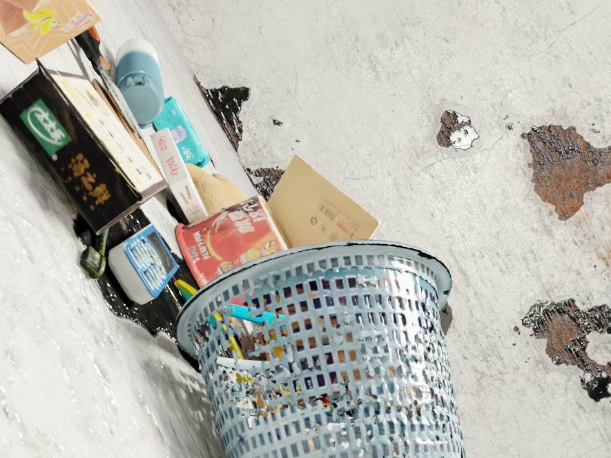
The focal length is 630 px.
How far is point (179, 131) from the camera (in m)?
0.996
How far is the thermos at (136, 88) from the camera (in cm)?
87.1
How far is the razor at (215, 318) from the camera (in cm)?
62.3
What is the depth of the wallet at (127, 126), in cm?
72.6
